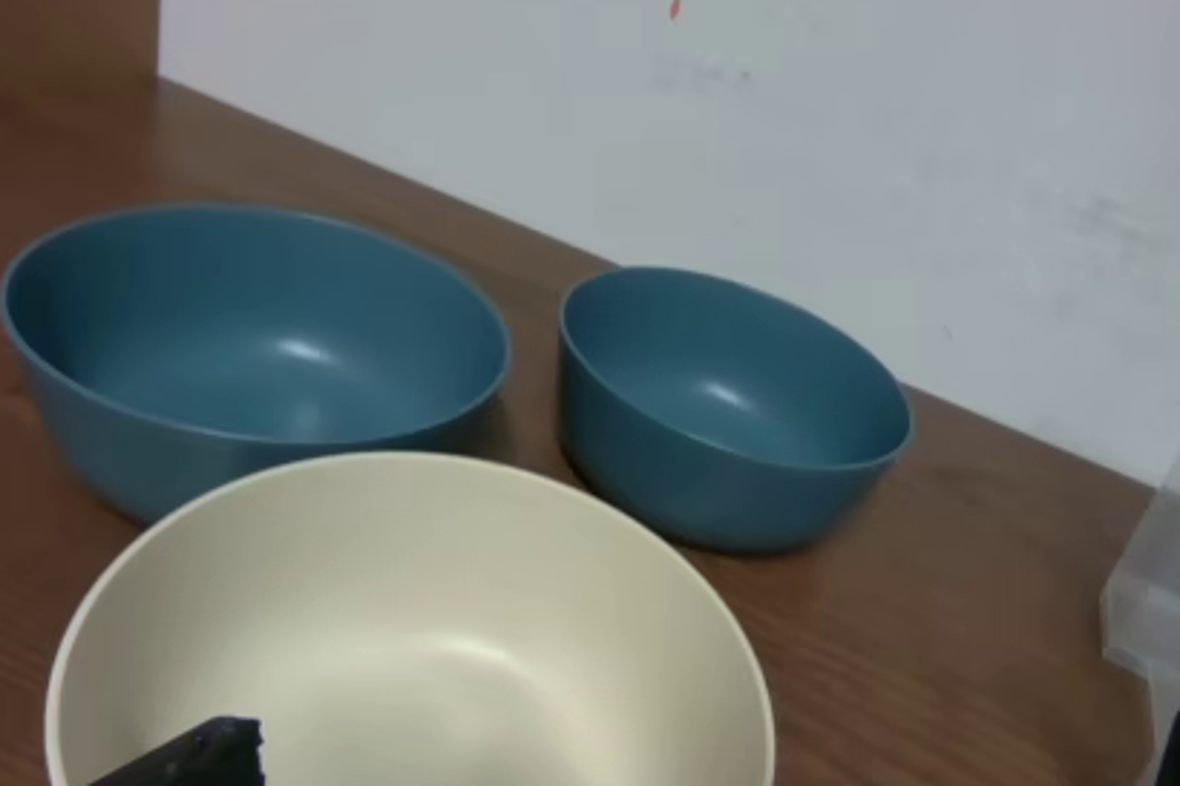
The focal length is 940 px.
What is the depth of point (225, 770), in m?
0.088
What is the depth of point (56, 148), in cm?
52.3
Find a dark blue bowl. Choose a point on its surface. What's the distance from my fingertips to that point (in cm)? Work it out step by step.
Where the fingertips would meet: pixel (685, 762), depth ≈ 9.5 cm
Dark blue bowl: pixel (243, 338), depth ≈ 40.1 cm
Ahead = object depth - fingertip depth = 40.1 - 9.5 = 30.6 cm
Right of the fingertips ≈ -19.4 cm
Down from the fingertips ≈ -7.4 cm
Distance = √(ahead² + right² + down²) = √(30.6² + (-19.4)² + (-7.4)²) = 37.0 cm
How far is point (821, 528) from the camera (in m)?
0.404
